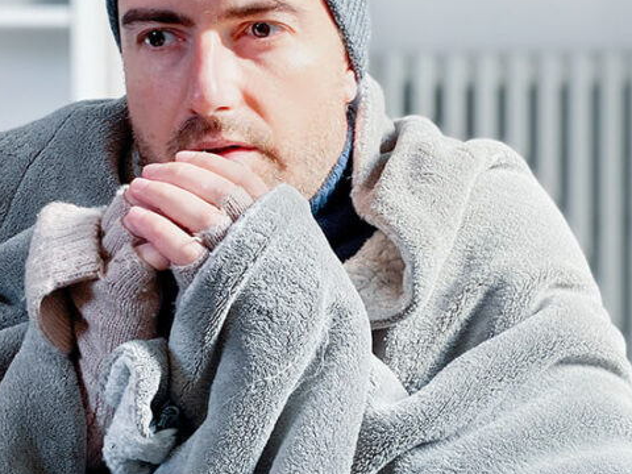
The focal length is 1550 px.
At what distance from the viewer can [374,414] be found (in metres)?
1.10

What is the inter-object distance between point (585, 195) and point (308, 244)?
2.02 m

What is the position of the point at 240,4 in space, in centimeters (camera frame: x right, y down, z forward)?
(-6, -19, 126)

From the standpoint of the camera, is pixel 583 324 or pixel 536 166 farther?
pixel 536 166

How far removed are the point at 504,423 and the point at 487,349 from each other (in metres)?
0.07

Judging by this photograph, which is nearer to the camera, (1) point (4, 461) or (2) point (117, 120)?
(1) point (4, 461)

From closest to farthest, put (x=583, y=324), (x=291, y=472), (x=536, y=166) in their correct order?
(x=291, y=472), (x=583, y=324), (x=536, y=166)

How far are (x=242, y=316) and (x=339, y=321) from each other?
7 centimetres

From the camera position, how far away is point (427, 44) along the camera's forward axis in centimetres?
309

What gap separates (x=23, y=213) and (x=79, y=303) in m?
0.23

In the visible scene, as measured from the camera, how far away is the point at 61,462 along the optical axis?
116cm

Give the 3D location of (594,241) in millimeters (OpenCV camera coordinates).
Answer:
(555, 9, 3087)

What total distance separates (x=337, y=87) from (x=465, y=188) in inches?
5.8

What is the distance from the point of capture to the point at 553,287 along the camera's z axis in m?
1.26

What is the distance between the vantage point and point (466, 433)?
1.12m

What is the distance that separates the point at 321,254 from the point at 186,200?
0.11m

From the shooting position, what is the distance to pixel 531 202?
134 centimetres

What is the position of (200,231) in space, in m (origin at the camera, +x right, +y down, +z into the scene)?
(-0.08, 0.00, 1.11)

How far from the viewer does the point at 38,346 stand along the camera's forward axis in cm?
117

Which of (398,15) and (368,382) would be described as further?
(398,15)

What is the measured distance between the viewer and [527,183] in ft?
4.53

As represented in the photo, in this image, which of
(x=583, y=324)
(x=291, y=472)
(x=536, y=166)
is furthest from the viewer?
(x=536, y=166)

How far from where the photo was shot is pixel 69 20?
2.67 m
